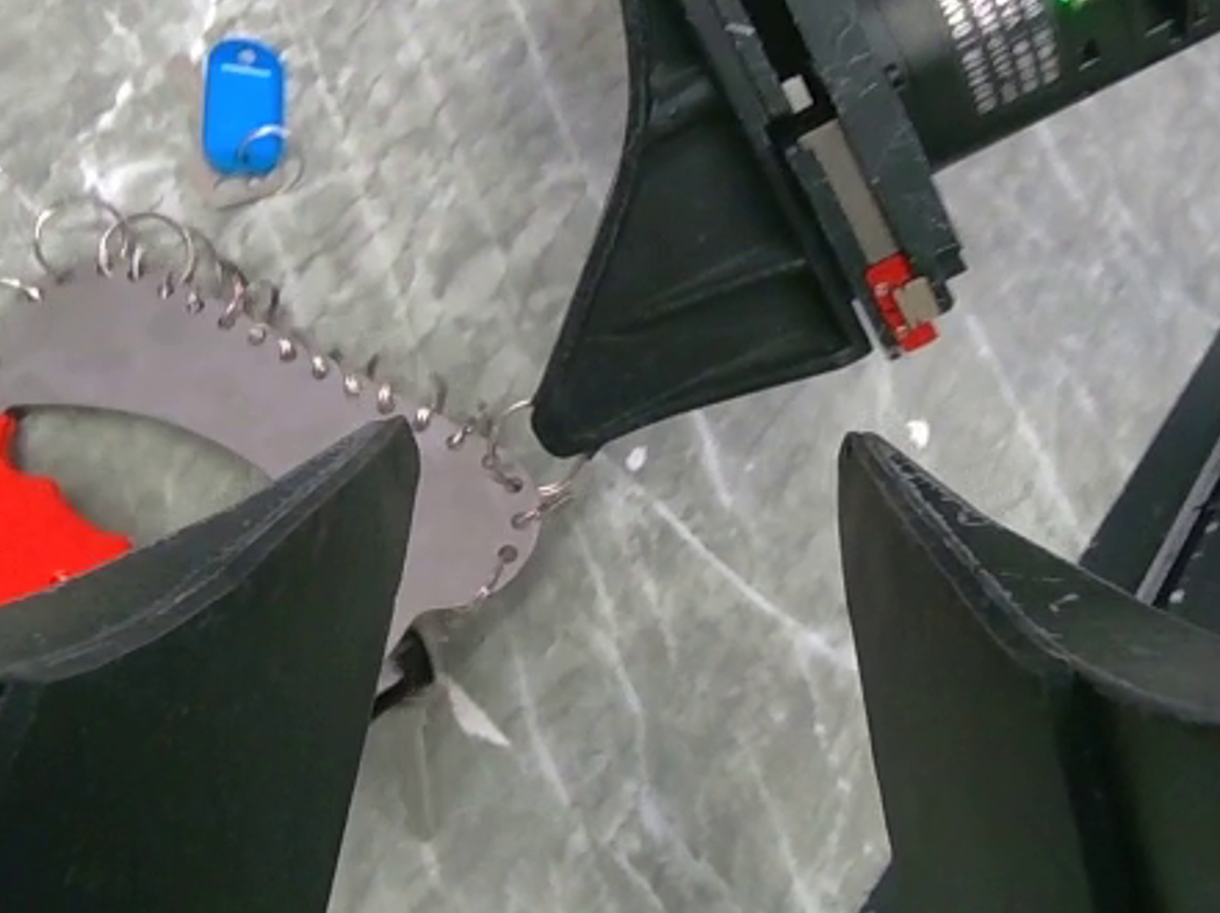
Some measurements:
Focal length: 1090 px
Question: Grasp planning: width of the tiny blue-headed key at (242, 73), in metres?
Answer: 0.022 m

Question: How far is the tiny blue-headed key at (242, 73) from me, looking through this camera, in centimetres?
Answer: 32.1 cm

